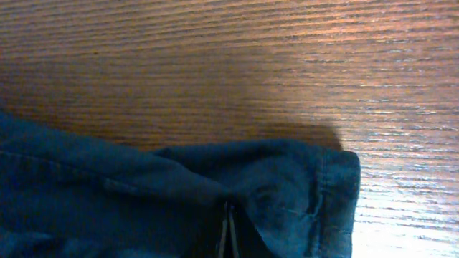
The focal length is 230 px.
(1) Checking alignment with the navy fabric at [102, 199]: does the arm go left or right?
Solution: left
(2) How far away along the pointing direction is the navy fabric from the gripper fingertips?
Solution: approximately 0.6 in
